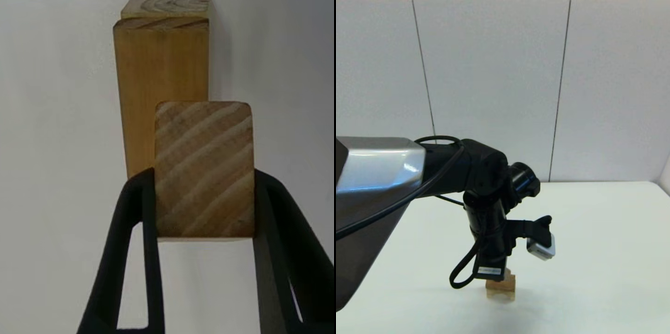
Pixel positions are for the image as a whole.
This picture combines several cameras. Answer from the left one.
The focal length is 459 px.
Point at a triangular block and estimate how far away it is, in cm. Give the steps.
Location: (204, 168)
Edges: (203, 102), (203, 238)
Apparent size = 238 - 102 = 136 px
Real size: about 3.4 cm
Depth = focal length * real size / apparent size = 459 * 3.4 / 136 = 11.5 cm
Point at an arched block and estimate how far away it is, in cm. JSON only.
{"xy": [167, 6], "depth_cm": 15.7}
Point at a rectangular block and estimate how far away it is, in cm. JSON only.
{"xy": [160, 85], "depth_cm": 14.6}
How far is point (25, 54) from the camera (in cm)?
19.2
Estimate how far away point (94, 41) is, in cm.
18.7
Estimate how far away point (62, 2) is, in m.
0.179
